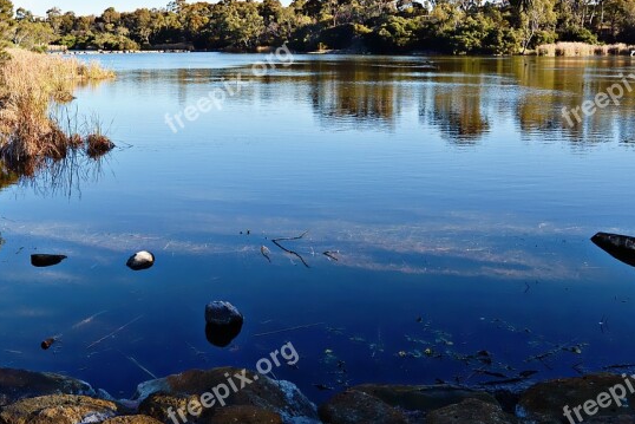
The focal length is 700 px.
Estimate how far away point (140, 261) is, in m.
8.21
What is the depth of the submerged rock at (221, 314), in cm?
651.2
